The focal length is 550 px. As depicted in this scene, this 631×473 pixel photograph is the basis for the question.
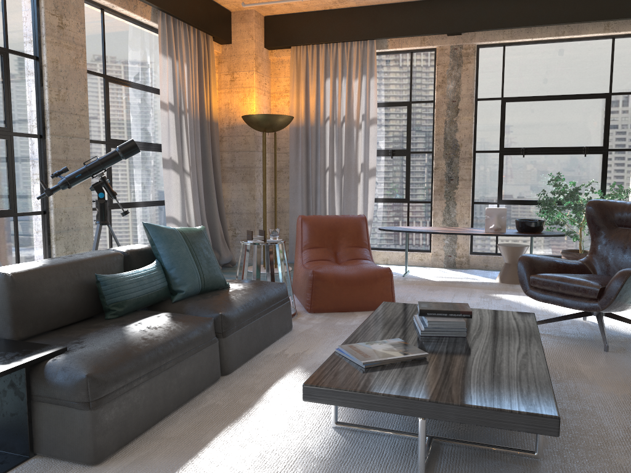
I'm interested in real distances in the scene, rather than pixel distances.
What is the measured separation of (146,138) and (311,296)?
2709mm

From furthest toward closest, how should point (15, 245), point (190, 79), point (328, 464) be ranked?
point (190, 79), point (15, 245), point (328, 464)

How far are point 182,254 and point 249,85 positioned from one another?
4.17 metres

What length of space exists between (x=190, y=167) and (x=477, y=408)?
481 cm

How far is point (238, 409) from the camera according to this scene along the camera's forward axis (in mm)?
2579

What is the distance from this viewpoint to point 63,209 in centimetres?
466

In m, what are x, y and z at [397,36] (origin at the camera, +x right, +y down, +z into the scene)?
(0.98, -2.41, 6.58)

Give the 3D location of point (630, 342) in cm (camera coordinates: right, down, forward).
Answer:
(212, 72, 368)

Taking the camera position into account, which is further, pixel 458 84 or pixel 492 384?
pixel 458 84

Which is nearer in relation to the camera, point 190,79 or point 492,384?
point 492,384

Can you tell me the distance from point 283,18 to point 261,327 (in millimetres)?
4913

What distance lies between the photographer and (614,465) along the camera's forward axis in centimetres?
209

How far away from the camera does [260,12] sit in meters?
6.96

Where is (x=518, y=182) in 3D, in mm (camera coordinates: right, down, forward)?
(2436, -647, 6555)

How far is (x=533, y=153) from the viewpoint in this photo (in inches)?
254

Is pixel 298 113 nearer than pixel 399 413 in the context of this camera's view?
No

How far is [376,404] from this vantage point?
78.2 inches

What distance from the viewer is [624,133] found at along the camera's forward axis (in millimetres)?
6146

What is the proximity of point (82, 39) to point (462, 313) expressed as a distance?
4.05 m

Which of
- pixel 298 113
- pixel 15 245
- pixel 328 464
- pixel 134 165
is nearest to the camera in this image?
pixel 328 464

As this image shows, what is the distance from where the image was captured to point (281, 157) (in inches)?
293

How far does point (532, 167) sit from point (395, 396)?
526cm

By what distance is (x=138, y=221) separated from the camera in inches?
226
